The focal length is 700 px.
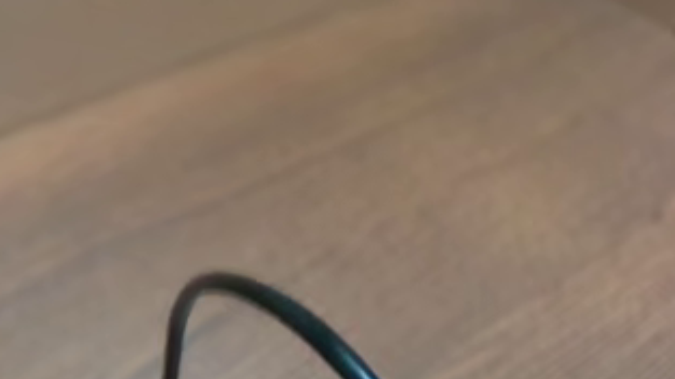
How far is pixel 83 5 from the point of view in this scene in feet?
1.840

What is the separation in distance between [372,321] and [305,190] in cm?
13.2

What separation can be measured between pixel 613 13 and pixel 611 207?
1.038ft

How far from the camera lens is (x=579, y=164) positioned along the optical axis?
2.073 feet

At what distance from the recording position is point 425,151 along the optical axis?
0.619 m

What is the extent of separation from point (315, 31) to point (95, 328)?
403 mm

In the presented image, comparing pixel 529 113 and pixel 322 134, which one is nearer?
pixel 322 134

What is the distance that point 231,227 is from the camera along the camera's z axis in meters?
0.528

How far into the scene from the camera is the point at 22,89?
565 mm

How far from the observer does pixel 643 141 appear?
665mm

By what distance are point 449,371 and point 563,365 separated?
7.9cm

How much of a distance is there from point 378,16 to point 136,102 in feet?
0.929

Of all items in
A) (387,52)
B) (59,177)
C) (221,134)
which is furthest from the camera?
(387,52)

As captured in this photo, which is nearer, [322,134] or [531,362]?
[531,362]

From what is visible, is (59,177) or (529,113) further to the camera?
(529,113)

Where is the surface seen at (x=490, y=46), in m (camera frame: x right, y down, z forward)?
(0.152, -0.143, 0.747)

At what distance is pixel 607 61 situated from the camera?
751mm

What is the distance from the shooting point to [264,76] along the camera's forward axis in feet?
2.193

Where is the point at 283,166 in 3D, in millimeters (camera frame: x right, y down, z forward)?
(-46, -18, 584)

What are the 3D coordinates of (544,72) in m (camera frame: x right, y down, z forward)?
(0.200, -0.113, 0.726)

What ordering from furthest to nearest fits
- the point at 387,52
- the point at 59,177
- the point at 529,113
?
the point at 387,52 > the point at 529,113 > the point at 59,177

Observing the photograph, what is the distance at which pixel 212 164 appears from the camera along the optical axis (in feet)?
1.882

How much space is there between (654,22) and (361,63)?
344mm
